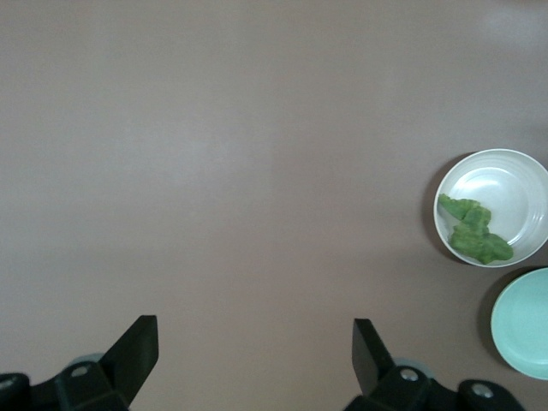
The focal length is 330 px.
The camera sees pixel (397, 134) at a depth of 57 centimetres.
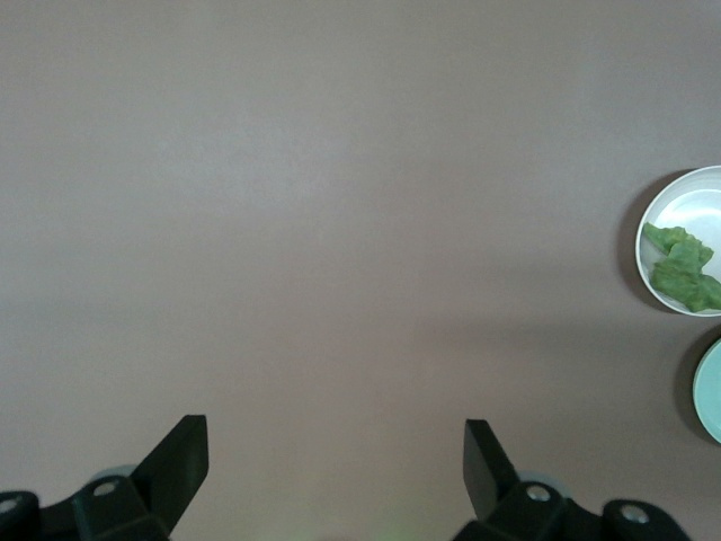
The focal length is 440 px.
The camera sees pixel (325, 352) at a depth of 65 centimetres.
